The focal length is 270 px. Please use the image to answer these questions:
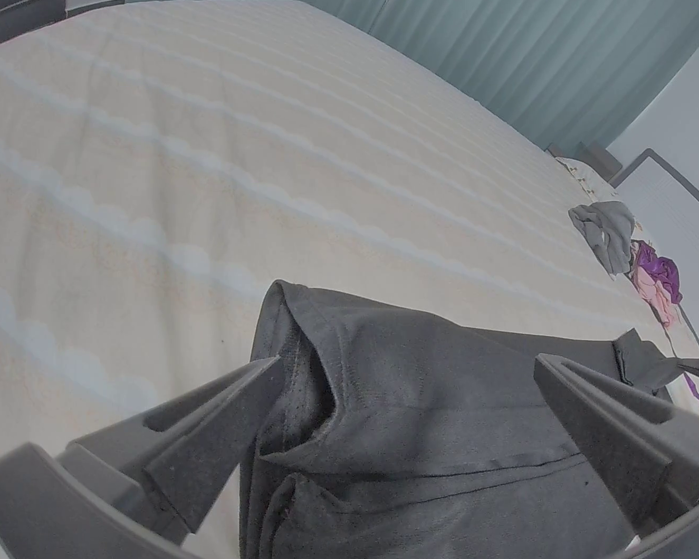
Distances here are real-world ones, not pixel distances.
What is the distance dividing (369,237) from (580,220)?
2.113 feet

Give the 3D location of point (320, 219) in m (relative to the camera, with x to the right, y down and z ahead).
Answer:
(-0.022, -0.044, 0.203)

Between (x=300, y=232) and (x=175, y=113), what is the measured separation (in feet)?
0.520

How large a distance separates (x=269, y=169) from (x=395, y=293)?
5.40 inches

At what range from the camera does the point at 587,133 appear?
3.769ft

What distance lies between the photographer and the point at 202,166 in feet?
0.590

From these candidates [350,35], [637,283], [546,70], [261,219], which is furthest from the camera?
[546,70]

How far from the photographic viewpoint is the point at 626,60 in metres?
0.705

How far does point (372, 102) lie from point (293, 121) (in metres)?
0.189

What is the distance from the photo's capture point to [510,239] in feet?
1.025

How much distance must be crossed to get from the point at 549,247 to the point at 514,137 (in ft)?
2.452

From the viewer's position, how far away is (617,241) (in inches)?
16.76

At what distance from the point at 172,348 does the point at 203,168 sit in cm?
12.5

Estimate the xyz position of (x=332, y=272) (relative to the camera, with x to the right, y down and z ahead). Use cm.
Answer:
(-1.1, -0.5, 18.2)

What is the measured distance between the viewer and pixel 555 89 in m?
1.016

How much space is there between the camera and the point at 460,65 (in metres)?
1.070

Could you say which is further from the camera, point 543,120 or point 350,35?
point 543,120

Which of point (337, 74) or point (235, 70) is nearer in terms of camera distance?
point (235, 70)

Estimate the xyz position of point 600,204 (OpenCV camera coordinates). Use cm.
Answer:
(62.9, -16.9, 49.2)

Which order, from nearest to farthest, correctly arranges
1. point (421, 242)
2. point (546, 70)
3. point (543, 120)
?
point (421, 242), point (546, 70), point (543, 120)

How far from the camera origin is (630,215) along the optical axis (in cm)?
45.9

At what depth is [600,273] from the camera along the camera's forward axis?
16.41 inches

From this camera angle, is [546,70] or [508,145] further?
[546,70]
